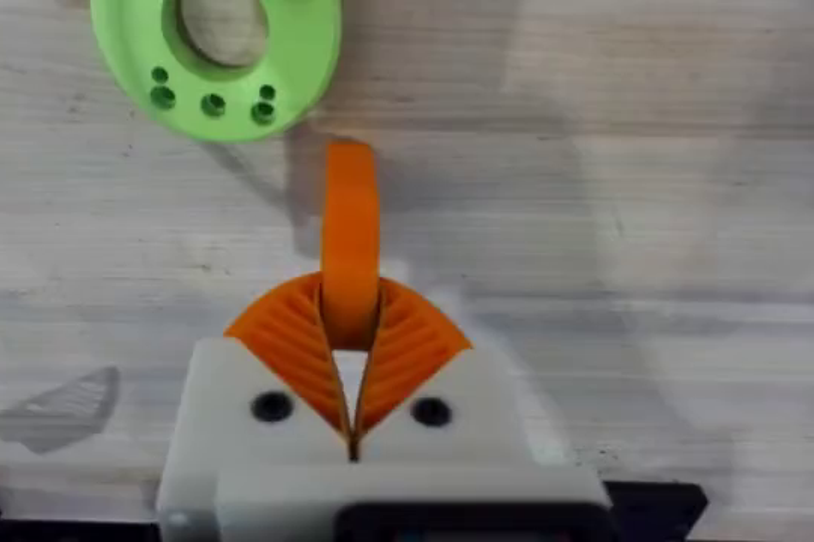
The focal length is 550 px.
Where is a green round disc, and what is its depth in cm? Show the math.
Pixel: (213, 100)
Edge pixels: (112, 70), (333, 70)
Size in the image = 333 - 112 = 221 px
Actual size ≈ 8.3 cm
Depth = focal length * actual size / size in the image = 550 * 8.3 / 221 = 20.7 cm
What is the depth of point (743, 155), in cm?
24.1
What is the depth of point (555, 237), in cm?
26.6
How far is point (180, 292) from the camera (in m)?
0.289
